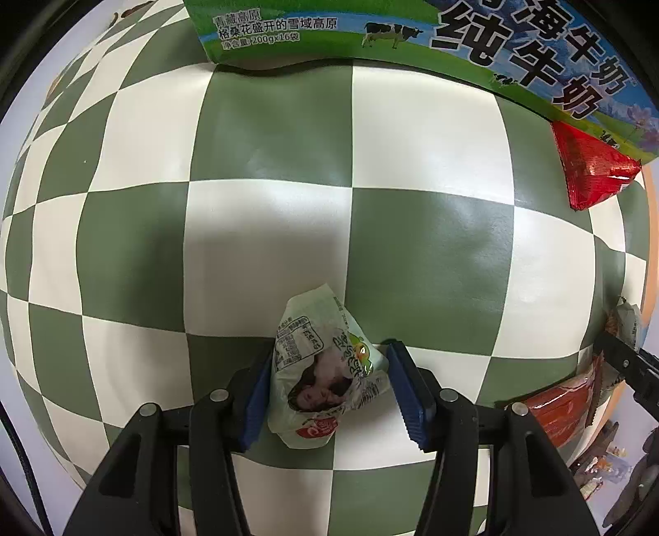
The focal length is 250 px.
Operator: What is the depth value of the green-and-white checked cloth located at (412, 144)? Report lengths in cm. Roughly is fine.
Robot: Approximately 10 centimetres.
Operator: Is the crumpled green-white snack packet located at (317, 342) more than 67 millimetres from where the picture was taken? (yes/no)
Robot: yes
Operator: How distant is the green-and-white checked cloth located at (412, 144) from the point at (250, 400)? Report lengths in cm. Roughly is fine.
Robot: Best guess: 12 centimetres.
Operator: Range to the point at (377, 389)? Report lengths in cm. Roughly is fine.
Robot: That's 11 centimetres.
